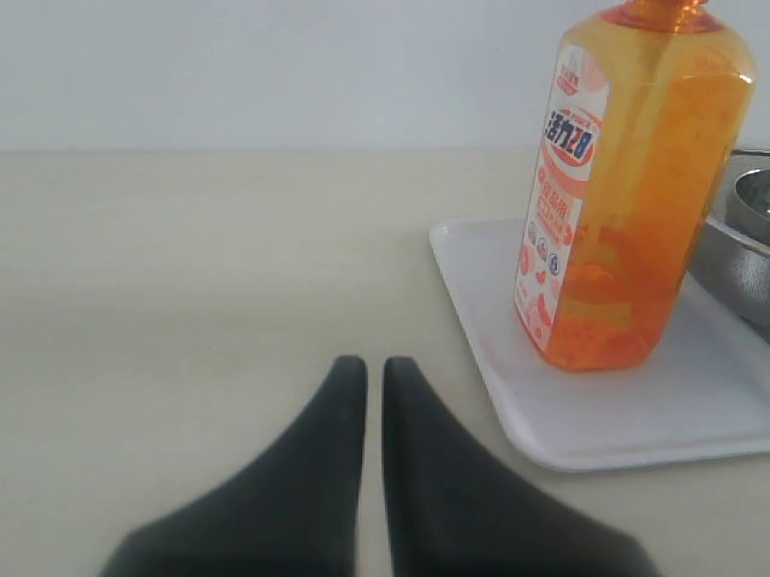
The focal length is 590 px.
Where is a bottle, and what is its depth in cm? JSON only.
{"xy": [653, 87], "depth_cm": 28.1}
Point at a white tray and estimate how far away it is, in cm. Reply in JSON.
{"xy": [696, 403], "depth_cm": 37.9}
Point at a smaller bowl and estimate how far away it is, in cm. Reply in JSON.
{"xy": [747, 215], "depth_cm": 44.7}
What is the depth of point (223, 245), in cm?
50.3
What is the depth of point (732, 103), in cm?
28.7
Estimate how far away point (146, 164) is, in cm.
62.3
